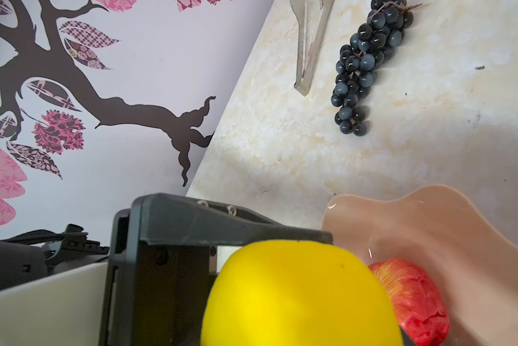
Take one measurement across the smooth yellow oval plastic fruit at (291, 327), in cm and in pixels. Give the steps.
Actual size ~ 6.1 cm
Opposite edges: (202, 327), (398, 327)
Apparent size = 398 - 202 = 196 px
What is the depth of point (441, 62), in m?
0.29
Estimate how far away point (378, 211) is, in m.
0.24
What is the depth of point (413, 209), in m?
0.21
